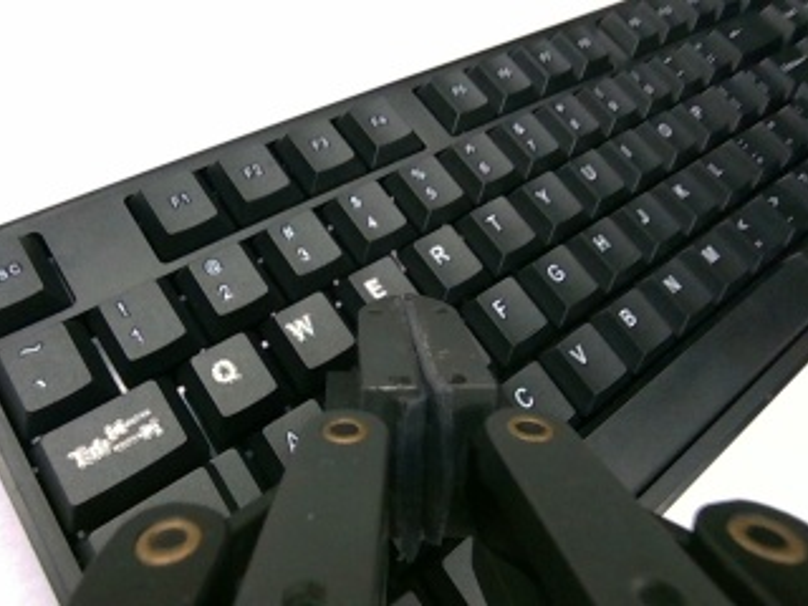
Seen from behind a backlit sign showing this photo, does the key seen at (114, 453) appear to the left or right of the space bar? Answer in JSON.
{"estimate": "right"}
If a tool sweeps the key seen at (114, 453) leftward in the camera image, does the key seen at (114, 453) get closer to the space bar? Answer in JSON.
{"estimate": "no"}
